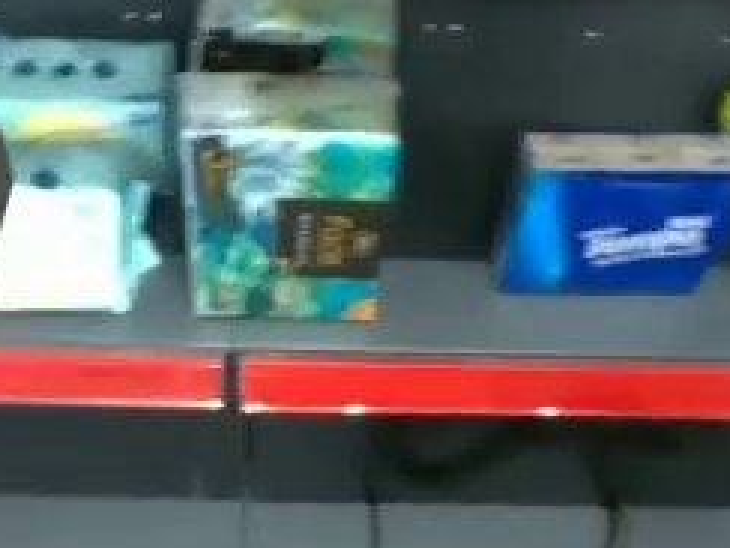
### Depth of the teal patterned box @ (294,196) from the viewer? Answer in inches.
Estimated at 25.0 inches.

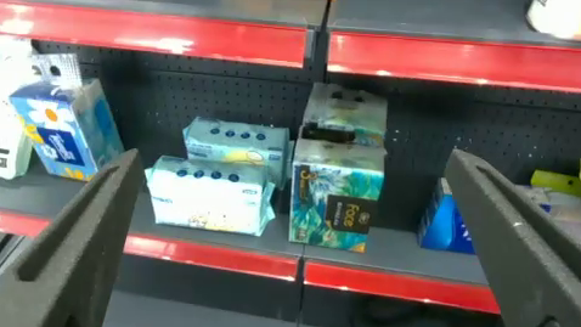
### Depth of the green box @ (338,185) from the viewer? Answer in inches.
Estimated at 23.8 inches.

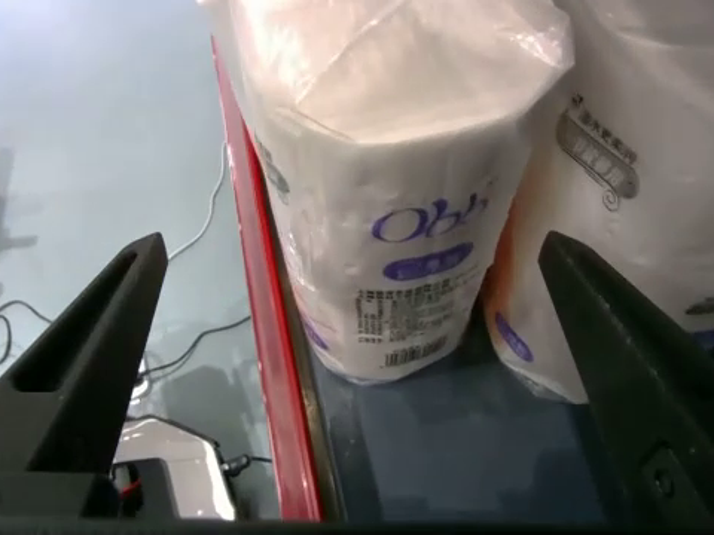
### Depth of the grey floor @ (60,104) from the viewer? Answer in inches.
Estimated at 60.2 inches.

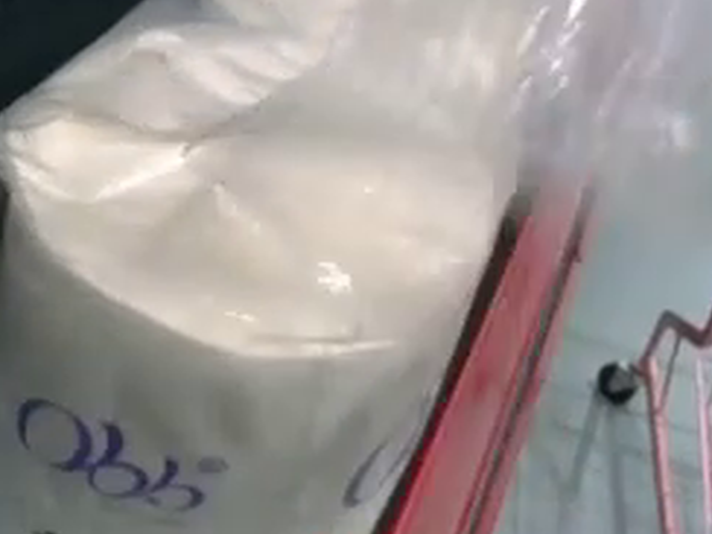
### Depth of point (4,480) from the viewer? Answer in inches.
Estimated at 5.6 inches.

